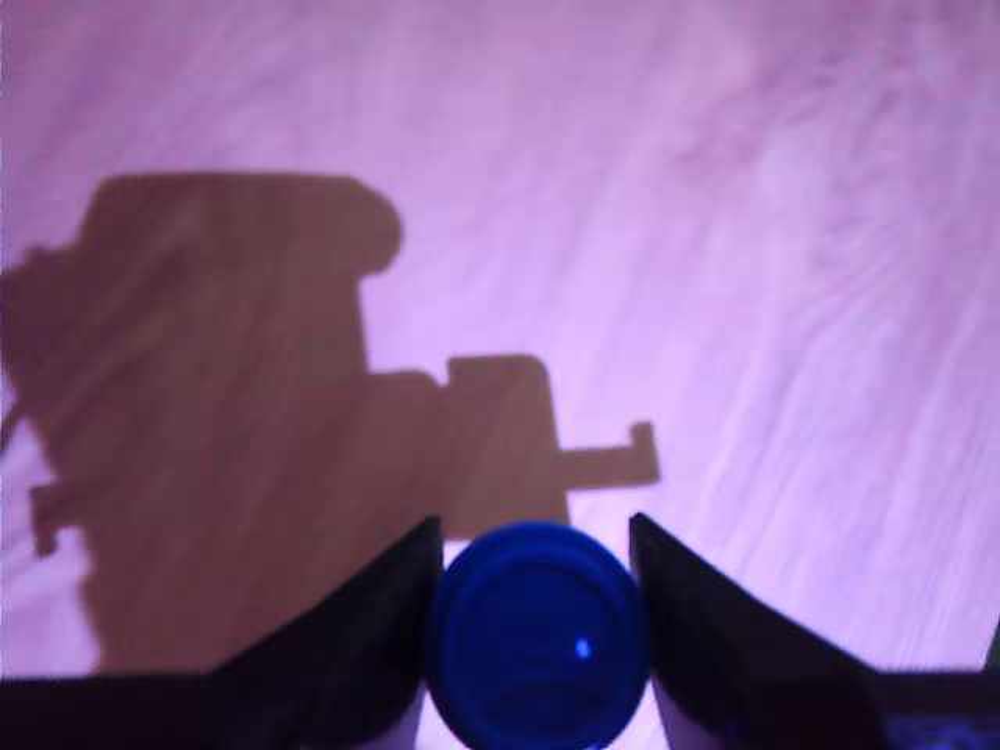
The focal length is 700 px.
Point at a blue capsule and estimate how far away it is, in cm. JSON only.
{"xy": [539, 632], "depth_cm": 10.0}
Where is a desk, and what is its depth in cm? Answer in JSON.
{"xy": [750, 236], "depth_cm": 23.6}
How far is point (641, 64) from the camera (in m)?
0.238
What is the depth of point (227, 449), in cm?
20.9
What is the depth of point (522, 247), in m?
0.226
